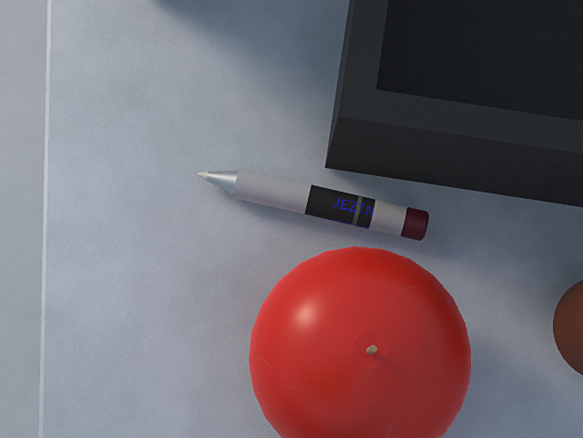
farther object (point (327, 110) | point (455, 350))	point (327, 110)
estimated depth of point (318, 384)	13.7 in
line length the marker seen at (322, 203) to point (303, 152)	1.1 in
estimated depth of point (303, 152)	17.2 in
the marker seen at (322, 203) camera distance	16.5 in
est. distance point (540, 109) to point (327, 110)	3.6 in
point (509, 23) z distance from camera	17.6 in
